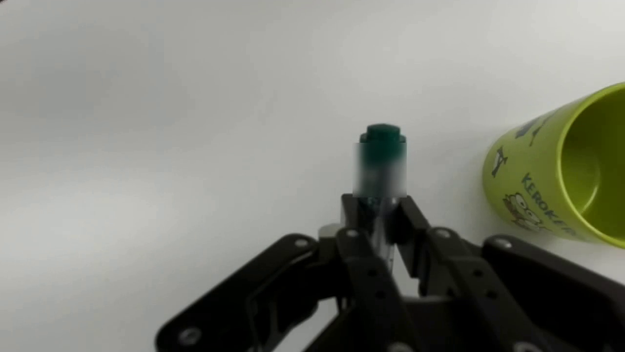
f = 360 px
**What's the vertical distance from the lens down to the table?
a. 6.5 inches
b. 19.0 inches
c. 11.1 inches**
c

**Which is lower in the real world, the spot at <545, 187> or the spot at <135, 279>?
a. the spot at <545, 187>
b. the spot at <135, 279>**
b

